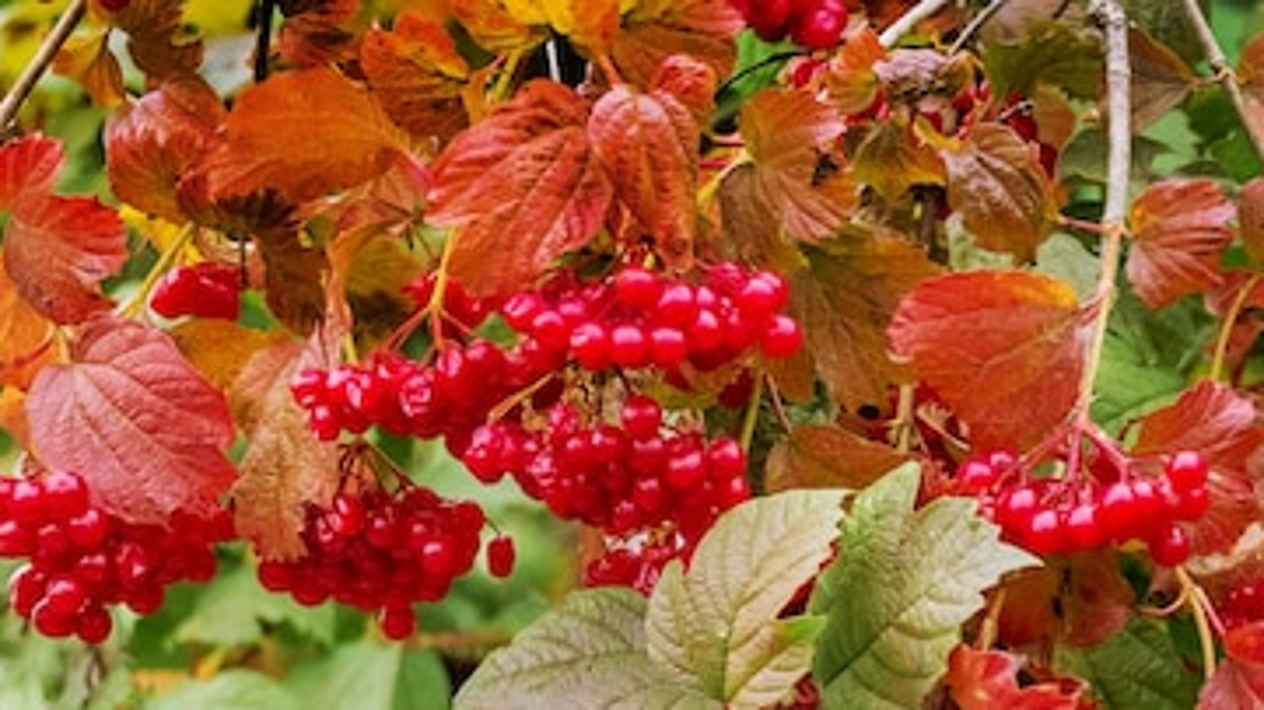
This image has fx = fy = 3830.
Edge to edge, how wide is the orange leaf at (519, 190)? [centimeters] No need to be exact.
5 centimeters.
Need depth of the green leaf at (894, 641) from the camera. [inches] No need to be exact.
31 inches.
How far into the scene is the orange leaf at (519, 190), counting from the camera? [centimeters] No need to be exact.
80 centimeters.
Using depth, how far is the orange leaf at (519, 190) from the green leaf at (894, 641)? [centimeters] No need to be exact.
12 centimeters.
